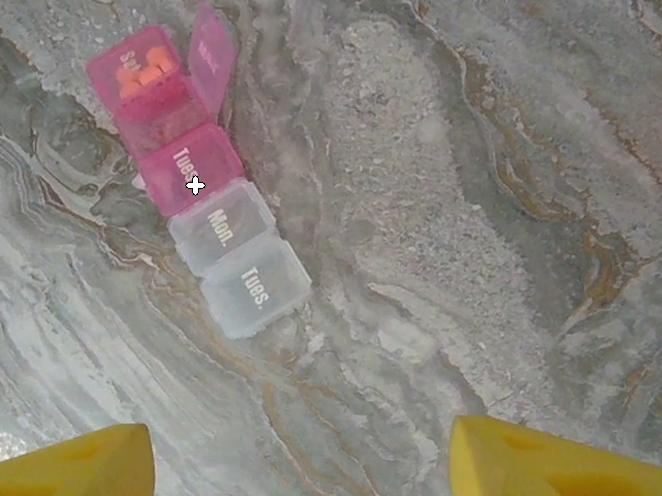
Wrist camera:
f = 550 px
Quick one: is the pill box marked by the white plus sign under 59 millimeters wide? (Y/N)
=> Y.
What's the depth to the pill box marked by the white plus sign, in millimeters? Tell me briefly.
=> About 227 millimeters.
